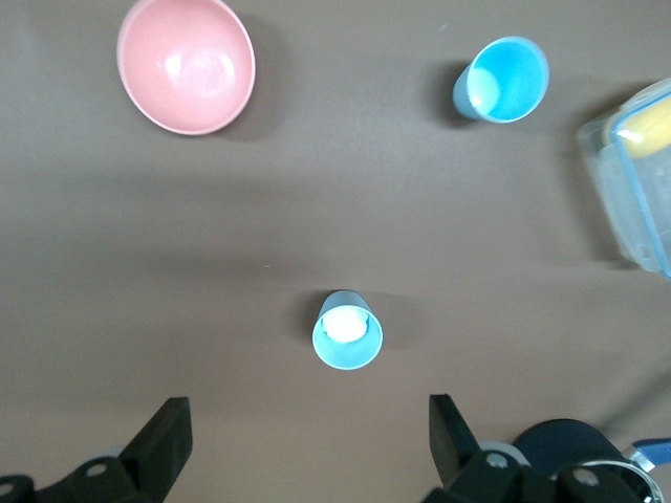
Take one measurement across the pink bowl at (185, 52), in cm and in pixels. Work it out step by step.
Physical size ≈ 13.4 cm
Opposite edges: (118, 67), (255, 67)
Size in the image = 255 - 118 = 137 px
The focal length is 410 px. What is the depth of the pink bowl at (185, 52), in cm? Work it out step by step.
Distance = focal length * physical size / size in the image = 410 * 13.4 / 137 = 40.1 cm
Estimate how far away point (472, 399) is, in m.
0.556
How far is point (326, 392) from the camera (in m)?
0.548
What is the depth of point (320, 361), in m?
0.537
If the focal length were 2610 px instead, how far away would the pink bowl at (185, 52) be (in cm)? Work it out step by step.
Distance = focal length * physical size / size in the image = 2610 * 13.4 / 137 = 255.3 cm
